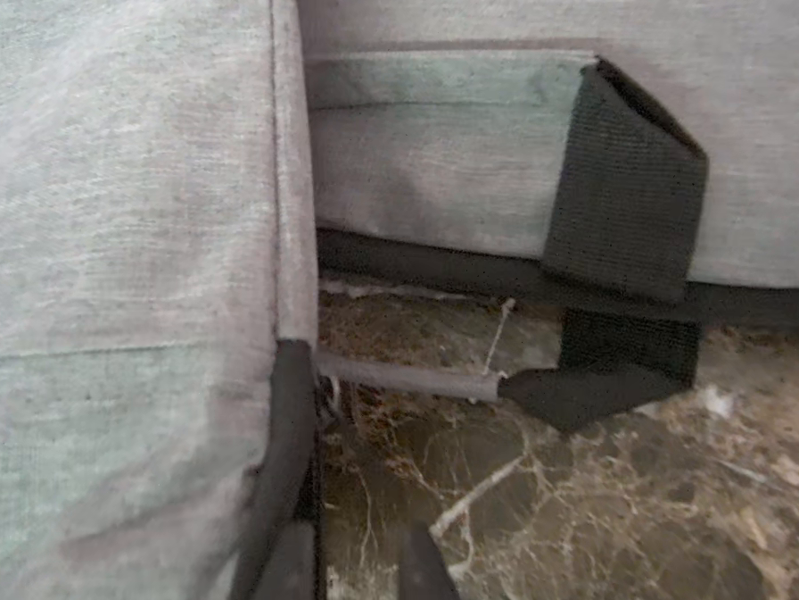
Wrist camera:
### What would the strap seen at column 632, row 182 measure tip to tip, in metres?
Approximately 0.054m

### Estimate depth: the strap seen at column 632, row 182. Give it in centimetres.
Approximately 16.7cm

